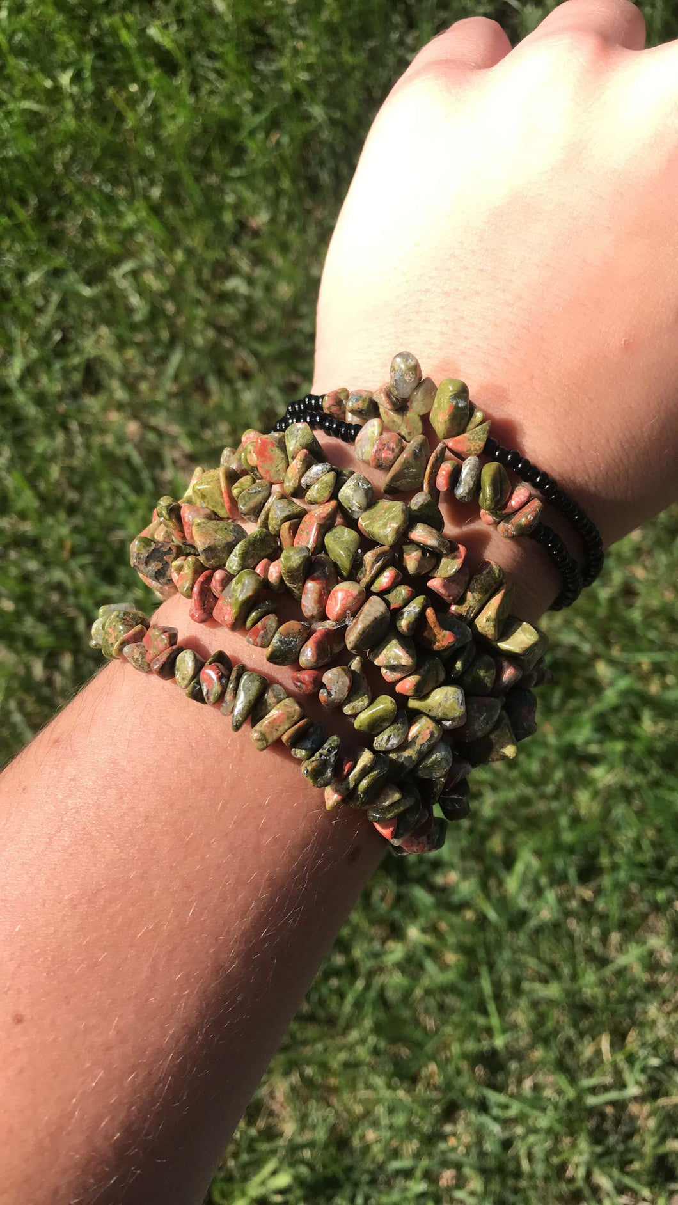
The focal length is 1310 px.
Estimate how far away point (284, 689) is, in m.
0.226
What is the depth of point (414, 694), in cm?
22.3
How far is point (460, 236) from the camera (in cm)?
26.0
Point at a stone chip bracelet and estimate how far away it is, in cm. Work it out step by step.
Pixel: (358, 599)
Edges: (278, 422), (459, 816)
Span in pixels = sqrt((459 - 278)^2 + (816 - 422)^2) = 434 px
Actual span ≈ 7.5 cm
Depth = focal length * actual span / span in pixels = 1310 * 7.5 / 434 = 22.6 cm
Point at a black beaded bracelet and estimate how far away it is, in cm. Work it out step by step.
Pixel: (510, 463)
Edges: (302, 398), (604, 557)
Span in pixels = sqrt((604 - 302)^2 + (557 - 398)^2) = 341 px
Actual span ≈ 6.2 cm
Depth = focal length * actual span / span in pixels = 1310 * 6.2 / 341 = 23.8 cm
